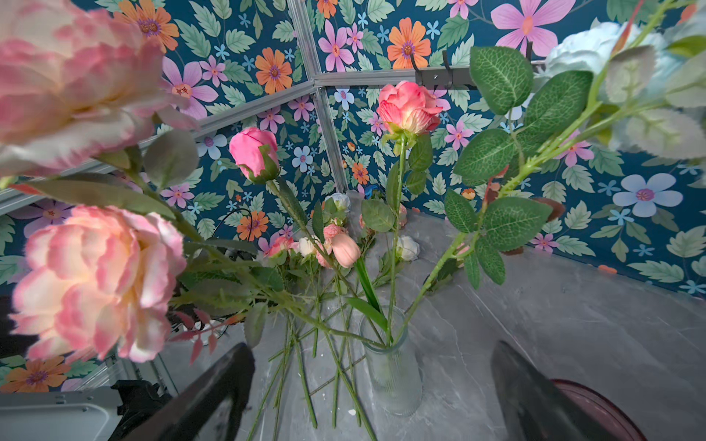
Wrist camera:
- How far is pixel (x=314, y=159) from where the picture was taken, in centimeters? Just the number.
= 93.9
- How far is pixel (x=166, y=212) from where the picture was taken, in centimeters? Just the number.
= 12.5
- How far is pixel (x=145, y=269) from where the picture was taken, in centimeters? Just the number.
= 11.6
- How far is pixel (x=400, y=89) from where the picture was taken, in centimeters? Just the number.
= 27.6
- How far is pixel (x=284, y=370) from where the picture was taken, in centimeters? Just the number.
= 51.1
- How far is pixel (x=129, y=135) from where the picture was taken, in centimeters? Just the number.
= 10.0
